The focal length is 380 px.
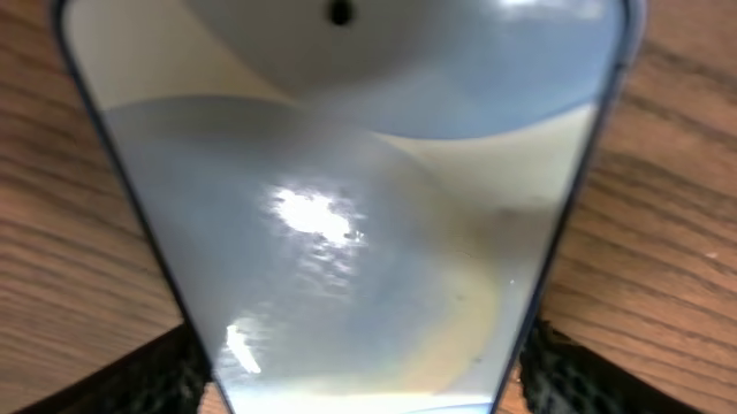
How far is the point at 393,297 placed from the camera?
0.262 ft

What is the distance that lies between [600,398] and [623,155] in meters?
0.04

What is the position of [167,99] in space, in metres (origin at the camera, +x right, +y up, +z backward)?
(-0.032, 0.017, -0.059)

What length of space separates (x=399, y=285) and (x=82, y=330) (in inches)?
3.37

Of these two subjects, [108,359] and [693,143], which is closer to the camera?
[693,143]

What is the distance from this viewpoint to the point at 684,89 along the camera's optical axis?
63mm

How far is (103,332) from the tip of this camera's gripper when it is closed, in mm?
70

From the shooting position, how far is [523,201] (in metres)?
0.07

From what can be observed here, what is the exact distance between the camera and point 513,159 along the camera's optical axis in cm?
6.5

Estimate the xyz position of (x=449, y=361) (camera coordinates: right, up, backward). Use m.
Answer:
(0.019, -0.038, -0.091)

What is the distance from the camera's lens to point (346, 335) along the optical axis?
85 mm

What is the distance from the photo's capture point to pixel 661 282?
0.09m

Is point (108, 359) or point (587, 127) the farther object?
point (108, 359)

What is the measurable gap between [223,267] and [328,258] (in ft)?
0.07

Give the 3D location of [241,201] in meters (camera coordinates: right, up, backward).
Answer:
(-0.024, 0.001, -0.069)

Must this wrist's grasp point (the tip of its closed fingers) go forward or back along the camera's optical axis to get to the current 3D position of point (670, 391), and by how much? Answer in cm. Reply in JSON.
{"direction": "forward", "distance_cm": 2.3}

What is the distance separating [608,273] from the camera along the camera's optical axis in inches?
3.46

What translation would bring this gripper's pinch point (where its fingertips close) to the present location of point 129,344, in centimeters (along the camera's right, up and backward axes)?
(-6.4, -0.4, -0.6)

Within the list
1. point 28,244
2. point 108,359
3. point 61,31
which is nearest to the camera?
point 61,31

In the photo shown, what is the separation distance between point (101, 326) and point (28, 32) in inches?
2.83

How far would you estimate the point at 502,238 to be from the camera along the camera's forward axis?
7.4 centimetres

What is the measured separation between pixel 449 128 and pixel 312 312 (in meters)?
0.05

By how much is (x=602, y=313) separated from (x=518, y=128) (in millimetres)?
63

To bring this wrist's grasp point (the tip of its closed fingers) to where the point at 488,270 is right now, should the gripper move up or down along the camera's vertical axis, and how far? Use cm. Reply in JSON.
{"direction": "up", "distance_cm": 2.1}

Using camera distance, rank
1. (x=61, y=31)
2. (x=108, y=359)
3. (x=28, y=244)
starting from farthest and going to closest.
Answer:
(x=108, y=359) → (x=28, y=244) → (x=61, y=31)

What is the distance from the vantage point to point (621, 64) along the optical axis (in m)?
0.06
